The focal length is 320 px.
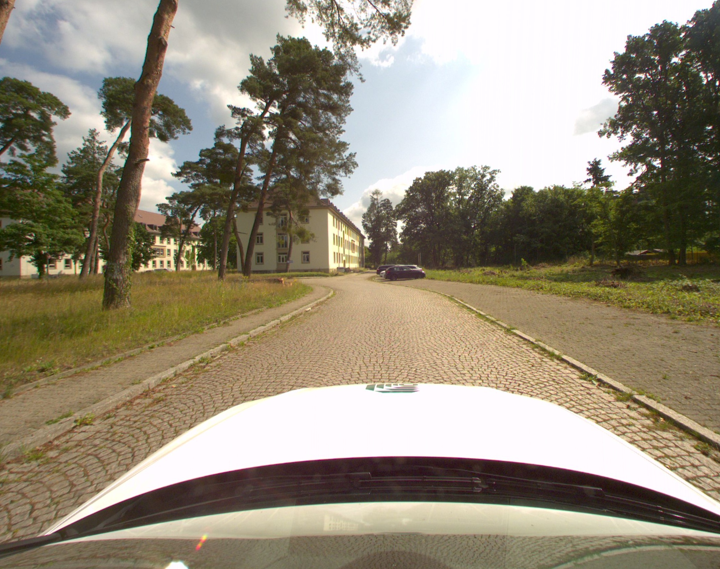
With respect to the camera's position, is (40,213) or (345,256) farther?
(345,256)

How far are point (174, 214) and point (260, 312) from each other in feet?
250

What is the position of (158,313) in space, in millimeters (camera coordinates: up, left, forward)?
(-720, 5284, 9064)

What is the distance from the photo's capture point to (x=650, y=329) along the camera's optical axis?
6.42 m

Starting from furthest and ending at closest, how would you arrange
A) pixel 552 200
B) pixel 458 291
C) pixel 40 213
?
1. pixel 552 200
2. pixel 40 213
3. pixel 458 291

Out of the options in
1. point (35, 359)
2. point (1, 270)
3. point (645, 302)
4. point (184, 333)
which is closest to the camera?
point (35, 359)

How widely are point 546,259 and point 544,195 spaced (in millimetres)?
12464

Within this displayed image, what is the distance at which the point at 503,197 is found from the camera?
234 feet

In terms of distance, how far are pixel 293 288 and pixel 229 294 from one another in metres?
3.83

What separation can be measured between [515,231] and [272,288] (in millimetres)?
73534

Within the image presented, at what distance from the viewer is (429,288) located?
21930 millimetres

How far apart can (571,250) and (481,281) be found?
45.9 m

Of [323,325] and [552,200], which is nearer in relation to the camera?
[323,325]

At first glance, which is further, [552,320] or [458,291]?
[458,291]

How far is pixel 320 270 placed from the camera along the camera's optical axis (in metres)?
57.9

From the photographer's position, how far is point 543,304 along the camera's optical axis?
10.8 metres

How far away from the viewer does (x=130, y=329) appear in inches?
277

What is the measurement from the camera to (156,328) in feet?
25.0

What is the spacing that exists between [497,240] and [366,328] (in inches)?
2972

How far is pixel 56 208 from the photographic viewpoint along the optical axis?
35.1 meters

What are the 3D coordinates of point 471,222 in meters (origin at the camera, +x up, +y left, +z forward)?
(13.90, -25.71, 70.46)

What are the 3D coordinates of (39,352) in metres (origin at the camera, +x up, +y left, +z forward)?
(-1.01, 4.87, 5.45)

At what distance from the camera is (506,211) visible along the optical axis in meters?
71.8
